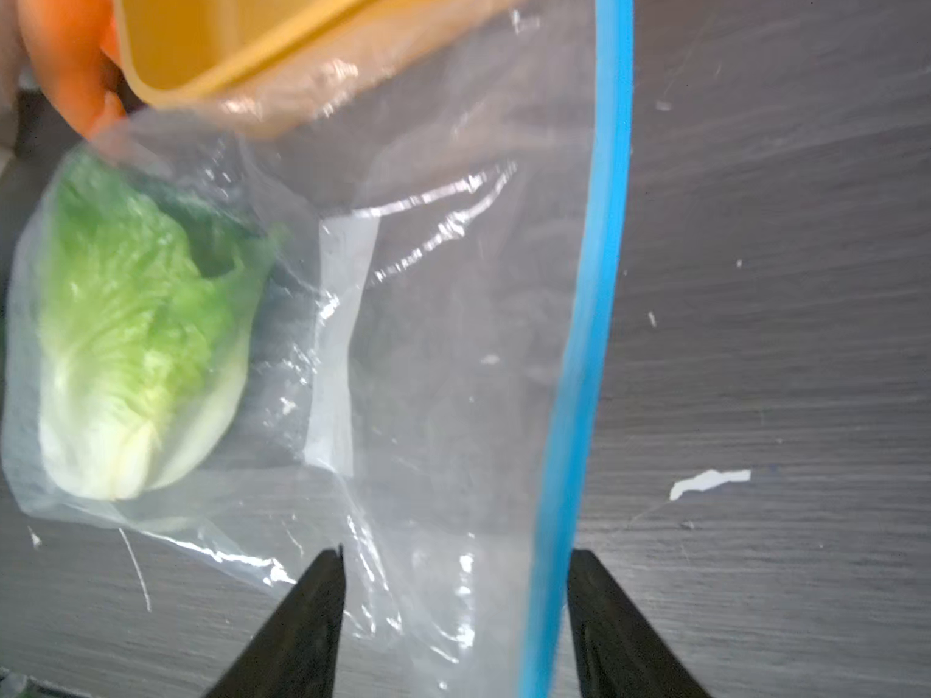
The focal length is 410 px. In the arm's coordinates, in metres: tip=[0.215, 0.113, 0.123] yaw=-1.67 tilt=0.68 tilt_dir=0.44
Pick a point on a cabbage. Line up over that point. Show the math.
Cabbage: at (154, 273)
Where the gripper would land: (555, 476)
Offset right in the picture: about -0.157 m
Offset up in the picture: about 0.085 m
Picture right, in the arm's axes = (cos(yaw), sin(yaw)) = (cos(-1.67), sin(-1.67)) = (-0.099, -0.995)
Picture up, in the arm's axes = (-sin(yaw), cos(yaw)) = (0.995, -0.099)
Move = offset right * picture right + offset up * picture up = -0.157 * (-0.099, -0.995) + 0.085 * (0.995, -0.099) = (0.100, 0.148) m
Goal = tip + move = (0.215, 0.113) + (0.100, 0.148) = (0.315, 0.261) m
Distance to move = sqrt(0.100^2 + 0.148^2) = 0.179 m
Lined up already (within 0.02 m)? 0.179 >= 0.02, so no
